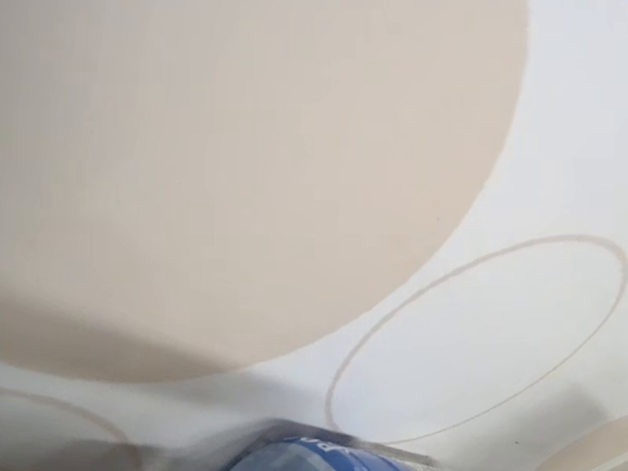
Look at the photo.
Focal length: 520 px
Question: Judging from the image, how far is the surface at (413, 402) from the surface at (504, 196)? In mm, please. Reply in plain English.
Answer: 87 mm

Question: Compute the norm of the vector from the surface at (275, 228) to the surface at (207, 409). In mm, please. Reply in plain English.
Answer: 58 mm or so.

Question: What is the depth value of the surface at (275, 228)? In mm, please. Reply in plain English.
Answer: Roughly 98 mm from the viewpoint.

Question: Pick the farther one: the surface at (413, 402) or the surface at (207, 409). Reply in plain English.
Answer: It's the surface at (413, 402).

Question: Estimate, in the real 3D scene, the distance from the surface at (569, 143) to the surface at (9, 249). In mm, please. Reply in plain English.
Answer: That's roughly 101 mm.

